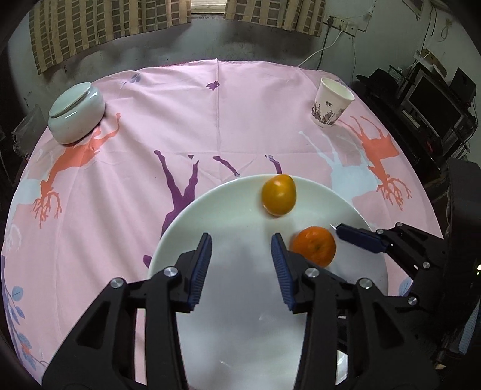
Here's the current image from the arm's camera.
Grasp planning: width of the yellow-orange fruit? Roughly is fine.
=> 4 cm
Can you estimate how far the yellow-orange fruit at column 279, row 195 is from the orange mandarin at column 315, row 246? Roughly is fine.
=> 6 cm
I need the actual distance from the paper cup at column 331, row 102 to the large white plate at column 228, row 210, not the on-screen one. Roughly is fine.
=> 26 cm
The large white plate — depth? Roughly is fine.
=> 19 cm
